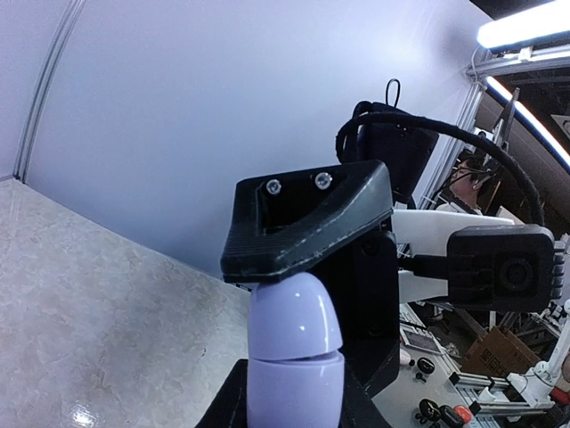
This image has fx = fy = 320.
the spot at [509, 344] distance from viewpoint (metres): 2.218
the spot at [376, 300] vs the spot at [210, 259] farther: spot at [210, 259]
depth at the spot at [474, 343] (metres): 2.776
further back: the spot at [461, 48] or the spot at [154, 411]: spot at [461, 48]
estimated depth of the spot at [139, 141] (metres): 0.668
